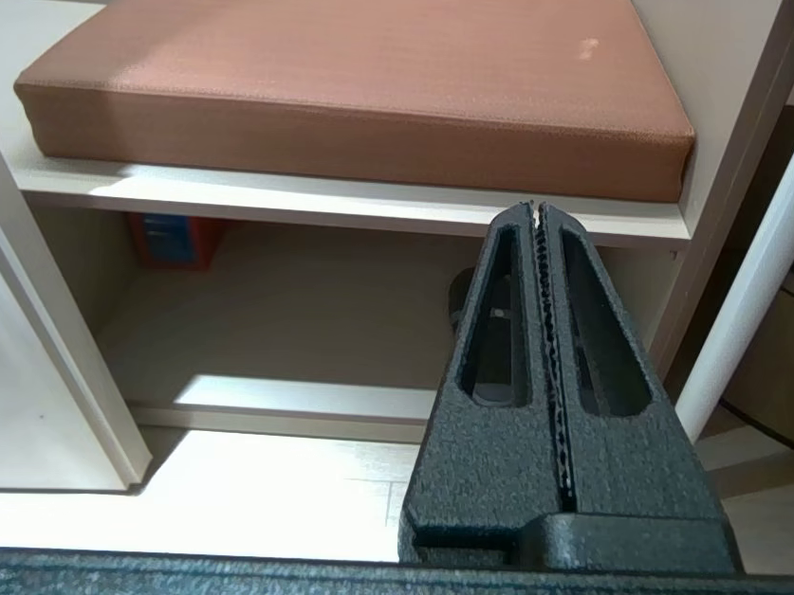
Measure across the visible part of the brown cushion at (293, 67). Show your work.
True size ≈ 65.9 cm
Opposite edges: (49, 49), (676, 96)
Apparent size = √((676 − 49)² + (96 − 49)²) = 629 px
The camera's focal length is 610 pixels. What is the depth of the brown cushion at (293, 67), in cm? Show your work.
Depth = focal length × true size / apparent size = 610 × 65.9 / 629 = 63.9 cm
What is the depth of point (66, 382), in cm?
65.3
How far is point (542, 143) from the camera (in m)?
0.617
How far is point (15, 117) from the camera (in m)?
0.688
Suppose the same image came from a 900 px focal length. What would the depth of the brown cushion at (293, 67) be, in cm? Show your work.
Depth = focal length × true size / apparent size = 900 × 65.9 / 629 = 94.3 cm
